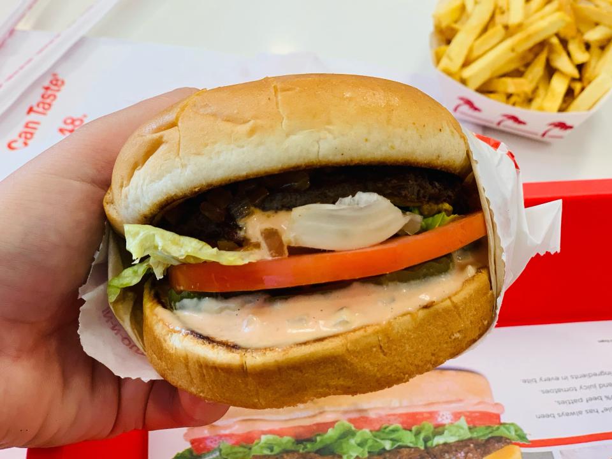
<question>What's the biggest dimension of the tomato slice at <329, 262>?</question>
<answer>90 mm</answer>
<question>Estimate depth: the bottom bun at <322, 355>.</question>
<answer>199 mm</answer>
<question>How long is it, the bottom bun at <322, 355>?</question>
<answer>94 mm</answer>
